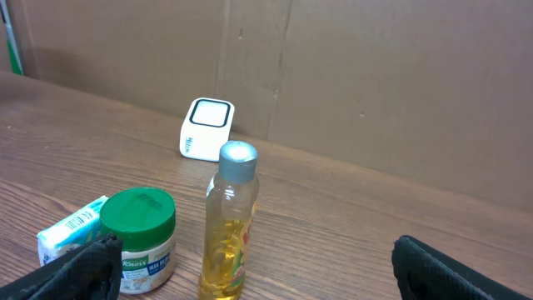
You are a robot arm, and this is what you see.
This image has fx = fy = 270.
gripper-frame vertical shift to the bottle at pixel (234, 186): Down: 4.6 cm.
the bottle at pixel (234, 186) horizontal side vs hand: Left.
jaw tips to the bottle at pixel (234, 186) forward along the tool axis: 11.3 cm.
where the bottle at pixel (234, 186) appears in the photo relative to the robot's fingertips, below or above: Above.
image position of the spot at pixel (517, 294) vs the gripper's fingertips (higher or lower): Lower.
